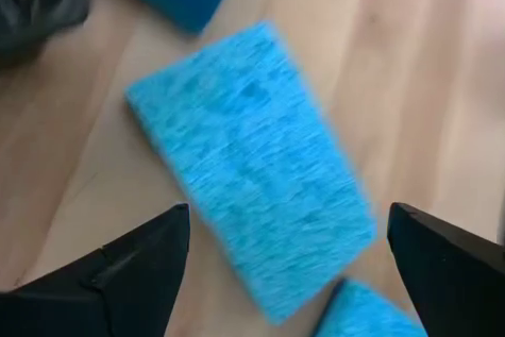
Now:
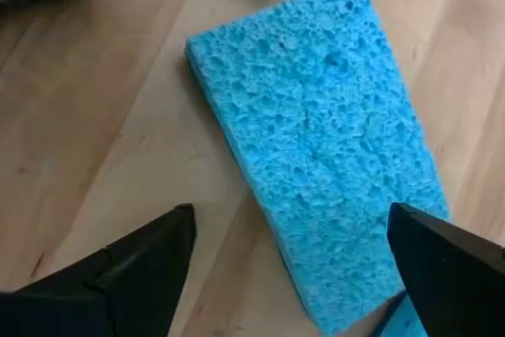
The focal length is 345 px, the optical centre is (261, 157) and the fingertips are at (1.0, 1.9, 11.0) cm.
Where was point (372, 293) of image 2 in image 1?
[309, 282]
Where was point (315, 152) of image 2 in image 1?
[240, 169]
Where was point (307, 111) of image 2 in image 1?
[230, 136]
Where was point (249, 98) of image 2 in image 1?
[180, 132]
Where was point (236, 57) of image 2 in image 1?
[166, 100]
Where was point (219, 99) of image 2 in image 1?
[155, 135]
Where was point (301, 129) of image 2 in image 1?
[226, 152]
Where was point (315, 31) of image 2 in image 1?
[230, 71]
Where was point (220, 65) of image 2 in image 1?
[153, 107]
